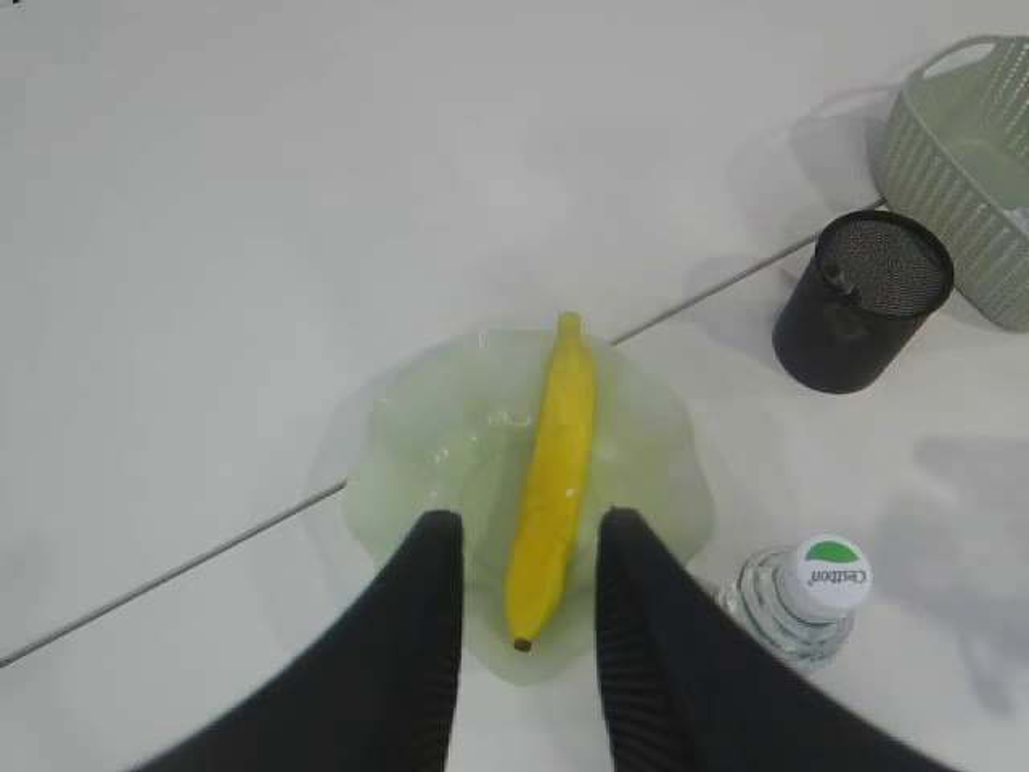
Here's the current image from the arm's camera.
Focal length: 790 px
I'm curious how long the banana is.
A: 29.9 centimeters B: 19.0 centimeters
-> B
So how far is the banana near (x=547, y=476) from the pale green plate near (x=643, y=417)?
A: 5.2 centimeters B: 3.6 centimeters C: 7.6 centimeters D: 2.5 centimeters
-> C
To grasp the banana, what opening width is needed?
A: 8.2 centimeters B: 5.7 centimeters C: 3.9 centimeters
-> C
